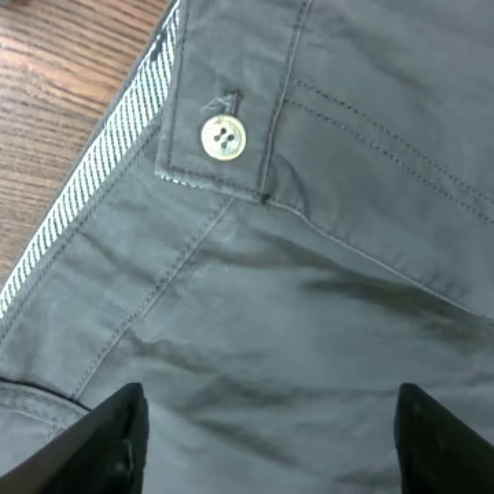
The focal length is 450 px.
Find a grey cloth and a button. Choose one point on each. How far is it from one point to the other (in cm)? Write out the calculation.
Grey cloth: at (446, 238), depth ≈ 18.4 cm
Button: at (224, 137), depth ≈ 15.6 cm
Offset in the image plane ≈ 9.5 cm
Depth offset = 18.4 - 15.6 = 2.8 cm
Total distance = √(offset in the image plane² + depth offset²) = √(9.5² + 2.8²) = 9.9 cm
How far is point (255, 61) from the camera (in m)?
0.155
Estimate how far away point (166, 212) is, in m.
0.160
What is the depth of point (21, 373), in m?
0.162
